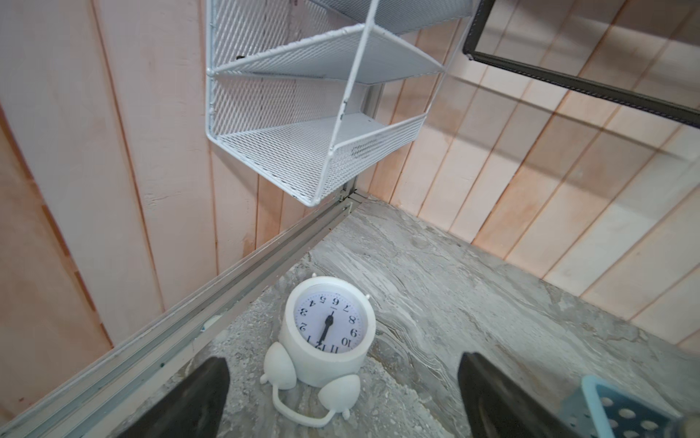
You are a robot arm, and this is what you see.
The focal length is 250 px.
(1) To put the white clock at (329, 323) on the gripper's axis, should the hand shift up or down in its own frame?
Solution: down
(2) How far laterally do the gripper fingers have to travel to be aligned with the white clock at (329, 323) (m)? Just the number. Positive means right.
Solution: -0.014
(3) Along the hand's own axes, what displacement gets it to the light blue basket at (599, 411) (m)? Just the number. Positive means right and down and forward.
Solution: [0.177, 0.098, 0.034]
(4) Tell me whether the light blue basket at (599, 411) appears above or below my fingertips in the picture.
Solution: below
